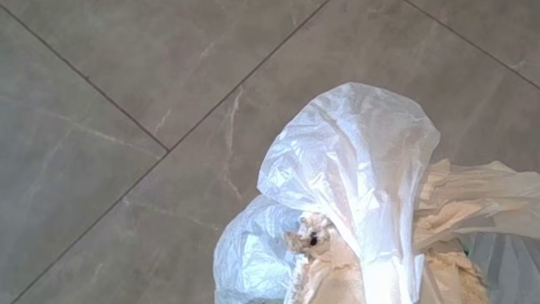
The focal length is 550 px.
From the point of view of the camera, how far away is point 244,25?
879 millimetres

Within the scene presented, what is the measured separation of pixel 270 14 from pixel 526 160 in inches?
17.44

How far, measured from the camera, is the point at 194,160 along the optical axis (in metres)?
0.79

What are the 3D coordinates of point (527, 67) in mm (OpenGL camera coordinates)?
(378, 125, -788)

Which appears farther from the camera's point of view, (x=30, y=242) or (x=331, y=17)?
(x=331, y=17)

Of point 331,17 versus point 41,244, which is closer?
point 41,244

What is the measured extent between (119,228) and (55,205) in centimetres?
9.9

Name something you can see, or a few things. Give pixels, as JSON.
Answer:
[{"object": "trash bag", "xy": [374, 167]}]

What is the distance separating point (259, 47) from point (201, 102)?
0.408 ft

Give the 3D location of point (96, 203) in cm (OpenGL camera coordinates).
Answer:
(-23.7, -7.2, -77.8)

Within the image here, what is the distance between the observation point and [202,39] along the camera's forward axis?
0.88m

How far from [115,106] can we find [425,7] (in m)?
0.49

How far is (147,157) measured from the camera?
799 mm

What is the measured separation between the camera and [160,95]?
84.1cm

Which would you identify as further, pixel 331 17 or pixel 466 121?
pixel 331 17

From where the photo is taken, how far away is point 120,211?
768 mm

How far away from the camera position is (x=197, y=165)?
784 mm

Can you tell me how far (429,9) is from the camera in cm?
85.2
